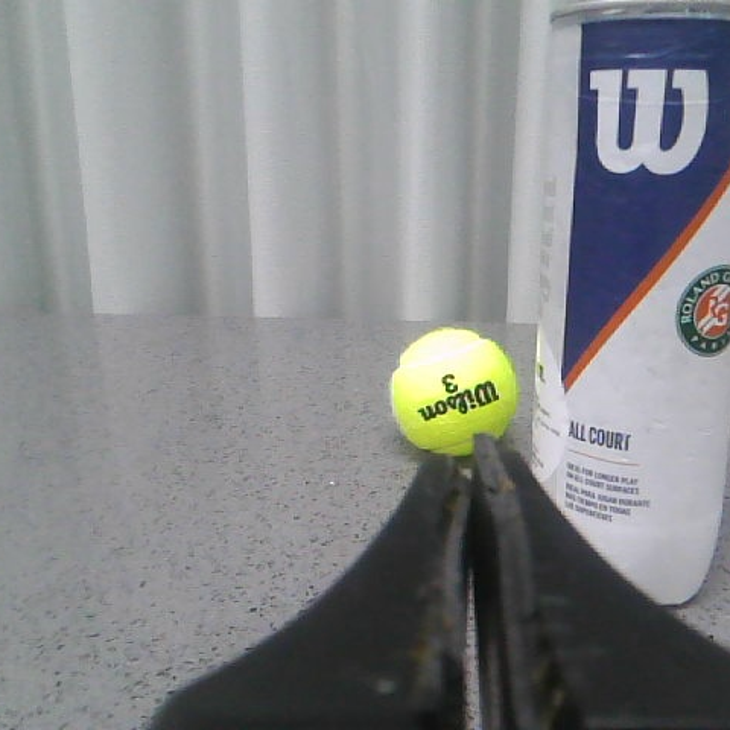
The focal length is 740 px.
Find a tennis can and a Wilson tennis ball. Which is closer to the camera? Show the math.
Tennis can: pixel (653, 304), depth ~ 24.1 cm
Wilson tennis ball: pixel (453, 393), depth ~ 37.4 cm
Depths: 24.1 < 37.4
Closer: tennis can
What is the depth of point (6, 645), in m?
0.256
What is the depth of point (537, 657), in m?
0.068
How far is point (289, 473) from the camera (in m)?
0.382
